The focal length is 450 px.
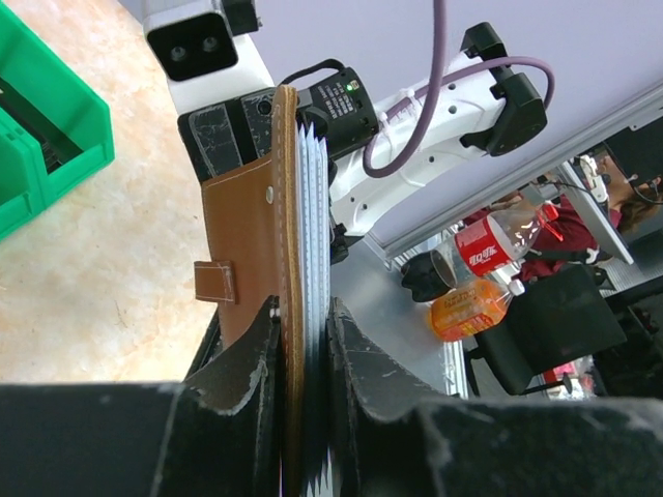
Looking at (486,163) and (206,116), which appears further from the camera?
(486,163)

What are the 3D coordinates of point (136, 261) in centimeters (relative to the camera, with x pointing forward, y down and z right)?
(49.6, 1.5, -22.3)

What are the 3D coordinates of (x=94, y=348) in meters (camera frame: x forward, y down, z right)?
(0.413, 0.095, -0.226)

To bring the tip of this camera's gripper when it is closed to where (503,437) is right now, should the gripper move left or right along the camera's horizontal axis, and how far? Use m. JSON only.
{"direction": "right", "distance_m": 0.021}

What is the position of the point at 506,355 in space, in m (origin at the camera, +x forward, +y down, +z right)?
(2.529, 0.594, 0.963)

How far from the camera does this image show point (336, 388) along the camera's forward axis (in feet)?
0.304

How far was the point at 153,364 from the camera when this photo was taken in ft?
1.487

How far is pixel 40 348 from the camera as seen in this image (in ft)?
1.233

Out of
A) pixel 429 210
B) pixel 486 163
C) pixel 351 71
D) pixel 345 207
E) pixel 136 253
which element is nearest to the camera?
pixel 351 71

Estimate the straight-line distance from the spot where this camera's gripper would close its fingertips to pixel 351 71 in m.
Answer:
0.244

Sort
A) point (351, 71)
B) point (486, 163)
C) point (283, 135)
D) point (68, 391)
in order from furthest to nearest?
point (486, 163), point (351, 71), point (283, 135), point (68, 391)

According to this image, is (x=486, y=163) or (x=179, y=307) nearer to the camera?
(x=179, y=307)

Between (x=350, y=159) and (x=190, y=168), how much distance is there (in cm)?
33.4

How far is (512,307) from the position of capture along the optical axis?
9.205ft

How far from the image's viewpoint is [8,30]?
0.428 metres

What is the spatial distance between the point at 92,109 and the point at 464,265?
73.8 cm

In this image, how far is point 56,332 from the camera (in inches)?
15.45

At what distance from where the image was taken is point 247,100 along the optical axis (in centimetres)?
24.5

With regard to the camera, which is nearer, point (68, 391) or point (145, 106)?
point (68, 391)

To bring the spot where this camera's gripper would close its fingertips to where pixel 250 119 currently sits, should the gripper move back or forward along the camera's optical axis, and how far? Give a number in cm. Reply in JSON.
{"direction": "forward", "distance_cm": 9.7}

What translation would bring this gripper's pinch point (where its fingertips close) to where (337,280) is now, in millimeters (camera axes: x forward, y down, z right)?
(660, 37, 17)

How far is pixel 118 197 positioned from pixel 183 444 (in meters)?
0.547

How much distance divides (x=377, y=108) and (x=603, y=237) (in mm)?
906

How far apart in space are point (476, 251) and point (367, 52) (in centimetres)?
42.9

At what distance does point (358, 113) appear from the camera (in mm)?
335

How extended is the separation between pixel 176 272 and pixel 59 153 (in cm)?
18.2

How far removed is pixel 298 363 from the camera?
0.107m
